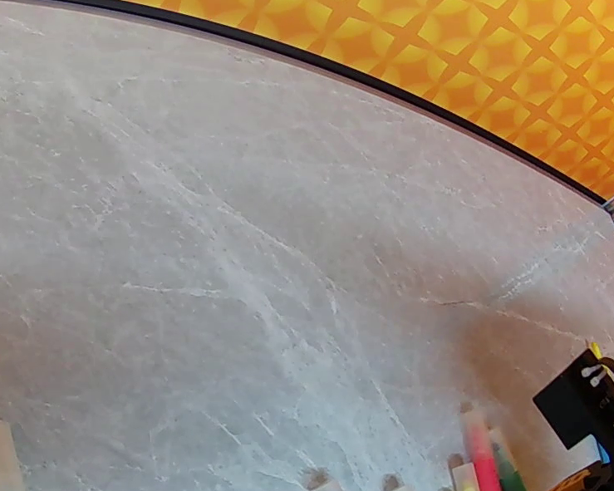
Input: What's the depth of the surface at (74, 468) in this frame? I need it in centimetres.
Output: 22.2 centimetres
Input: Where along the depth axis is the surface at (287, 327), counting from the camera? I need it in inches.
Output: 13.0 inches
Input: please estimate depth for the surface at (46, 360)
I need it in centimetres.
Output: 24.3 centimetres
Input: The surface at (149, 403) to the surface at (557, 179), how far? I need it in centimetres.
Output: 69.5 centimetres
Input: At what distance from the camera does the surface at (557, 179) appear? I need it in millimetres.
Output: 757 millimetres
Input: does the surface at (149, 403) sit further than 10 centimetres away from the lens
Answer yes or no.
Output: Yes
